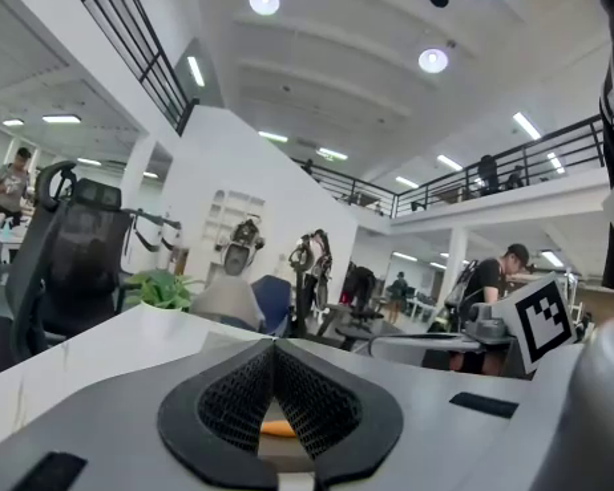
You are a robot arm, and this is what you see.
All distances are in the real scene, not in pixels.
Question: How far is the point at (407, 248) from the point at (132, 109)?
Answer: 8.08 m.

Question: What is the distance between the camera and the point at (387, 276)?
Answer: 7.19 m.

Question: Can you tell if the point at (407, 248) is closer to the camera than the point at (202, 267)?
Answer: No.

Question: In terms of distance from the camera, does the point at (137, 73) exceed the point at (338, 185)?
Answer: No.

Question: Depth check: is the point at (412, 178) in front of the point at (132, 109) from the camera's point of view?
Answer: No.

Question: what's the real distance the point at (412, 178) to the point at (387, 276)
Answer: 4.03 m.

